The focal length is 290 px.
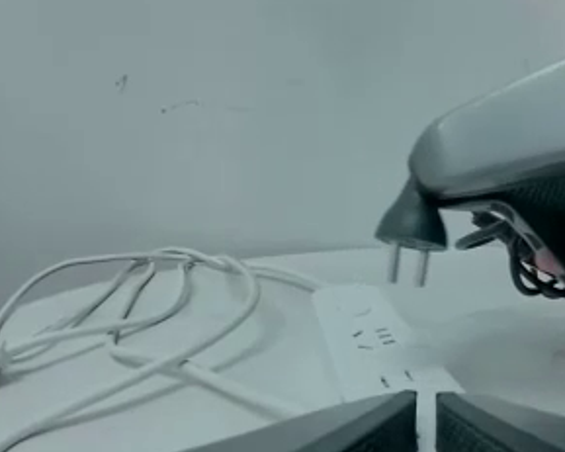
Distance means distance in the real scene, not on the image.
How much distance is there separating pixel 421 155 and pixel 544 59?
1.697 ft

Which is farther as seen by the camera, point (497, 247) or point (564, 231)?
point (497, 247)

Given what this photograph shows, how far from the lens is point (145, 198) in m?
0.393

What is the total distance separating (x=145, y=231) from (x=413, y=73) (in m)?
0.404

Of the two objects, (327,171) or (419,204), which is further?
(327,171)

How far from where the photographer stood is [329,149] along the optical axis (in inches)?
14.98

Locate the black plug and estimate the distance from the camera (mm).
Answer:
(409, 224), 97 mm

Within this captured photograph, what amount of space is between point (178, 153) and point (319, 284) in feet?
0.771

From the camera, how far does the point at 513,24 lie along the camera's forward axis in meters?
0.324

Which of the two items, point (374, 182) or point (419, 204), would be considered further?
point (374, 182)

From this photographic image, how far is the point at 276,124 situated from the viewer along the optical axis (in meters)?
0.373

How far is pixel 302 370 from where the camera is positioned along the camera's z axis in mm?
183

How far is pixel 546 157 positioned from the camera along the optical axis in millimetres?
58

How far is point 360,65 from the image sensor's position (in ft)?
1.162

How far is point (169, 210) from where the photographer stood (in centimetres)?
39.7

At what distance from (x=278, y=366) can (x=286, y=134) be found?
277 millimetres

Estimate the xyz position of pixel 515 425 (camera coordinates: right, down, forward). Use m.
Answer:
(0.060, 0.058, 0.054)

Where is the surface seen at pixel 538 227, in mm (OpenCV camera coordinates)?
(96, -1, 84)
